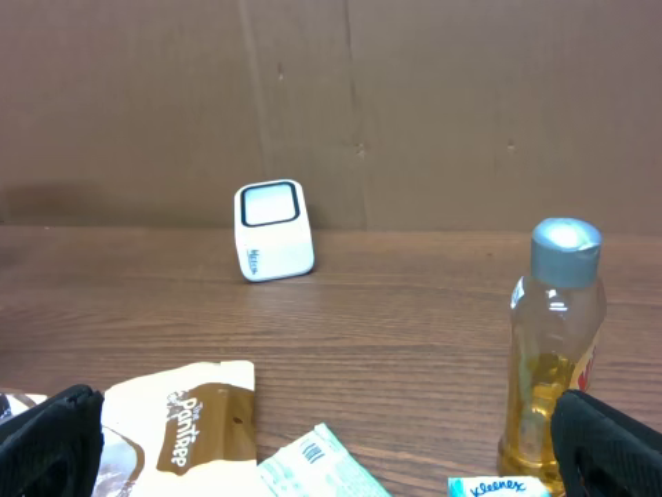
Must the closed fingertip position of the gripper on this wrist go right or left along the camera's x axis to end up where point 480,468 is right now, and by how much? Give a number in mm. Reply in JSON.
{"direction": "right", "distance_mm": 95}

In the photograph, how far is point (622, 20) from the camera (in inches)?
17.85

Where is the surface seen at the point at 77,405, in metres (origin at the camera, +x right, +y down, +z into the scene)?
(-0.049, 0.030, 0.087)

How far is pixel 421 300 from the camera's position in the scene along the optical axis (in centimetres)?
47.1

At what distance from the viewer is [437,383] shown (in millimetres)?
358

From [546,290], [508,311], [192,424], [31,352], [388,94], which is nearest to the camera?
[546,290]

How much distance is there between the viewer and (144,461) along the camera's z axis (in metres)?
0.287

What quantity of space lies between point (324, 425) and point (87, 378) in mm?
246

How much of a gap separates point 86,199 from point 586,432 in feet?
2.909

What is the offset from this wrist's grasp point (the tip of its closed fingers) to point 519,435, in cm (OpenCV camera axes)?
(10.5, 7.2, 15.6)

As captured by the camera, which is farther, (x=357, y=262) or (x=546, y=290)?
(x=357, y=262)

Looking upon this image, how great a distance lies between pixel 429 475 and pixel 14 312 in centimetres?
53.0

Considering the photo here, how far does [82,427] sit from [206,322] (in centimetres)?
40.4

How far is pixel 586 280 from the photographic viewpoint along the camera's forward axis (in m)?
0.210

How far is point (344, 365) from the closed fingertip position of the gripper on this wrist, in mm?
304

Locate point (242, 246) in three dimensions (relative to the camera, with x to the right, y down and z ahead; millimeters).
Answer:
(-104, -3, 528)

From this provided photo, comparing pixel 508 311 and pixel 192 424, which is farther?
pixel 508 311

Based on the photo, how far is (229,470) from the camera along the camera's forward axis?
275mm

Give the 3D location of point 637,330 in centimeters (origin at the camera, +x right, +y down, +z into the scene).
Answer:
(26.8, 7.2, 38.3)

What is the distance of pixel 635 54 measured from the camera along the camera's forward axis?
463mm

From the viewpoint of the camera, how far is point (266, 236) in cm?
52.9

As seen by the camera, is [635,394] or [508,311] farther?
[508,311]

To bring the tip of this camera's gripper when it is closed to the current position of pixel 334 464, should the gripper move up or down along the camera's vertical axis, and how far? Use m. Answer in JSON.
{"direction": "down", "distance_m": 0.100}

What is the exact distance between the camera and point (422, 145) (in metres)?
0.578

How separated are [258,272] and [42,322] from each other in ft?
0.835

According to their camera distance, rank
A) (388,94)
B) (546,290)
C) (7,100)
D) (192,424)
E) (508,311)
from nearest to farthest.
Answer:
(546,290) < (192,424) < (508,311) < (388,94) < (7,100)

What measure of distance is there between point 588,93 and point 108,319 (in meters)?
0.598
